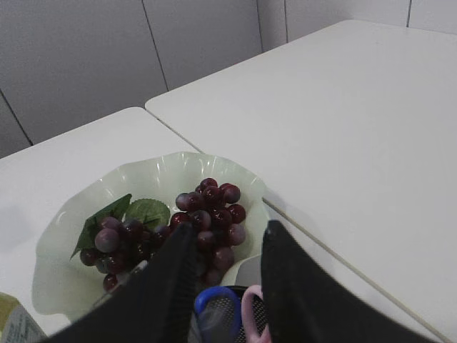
Please report the distance between the fingertips and the plate at [63, 236].
28.0 cm
